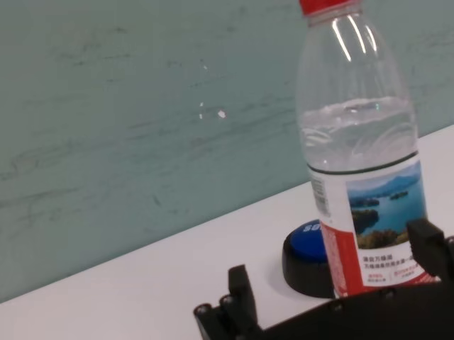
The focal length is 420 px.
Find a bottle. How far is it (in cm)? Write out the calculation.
Pixel: (362, 152)
Opposite edges: (302, 151), (417, 136)
Size in pixels = √((417 - 302)² + (151 - 136)²) = 116 px
Physical size ≈ 6.1 cm
Distance from the camera = focal length × physical size / size in pixels = 420 × 6.1 / 116 = 22.1 cm
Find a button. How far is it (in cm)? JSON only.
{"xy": [307, 251], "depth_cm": 34.0}
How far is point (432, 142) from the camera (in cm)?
61.5
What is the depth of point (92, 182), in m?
0.474
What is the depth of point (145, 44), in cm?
46.5
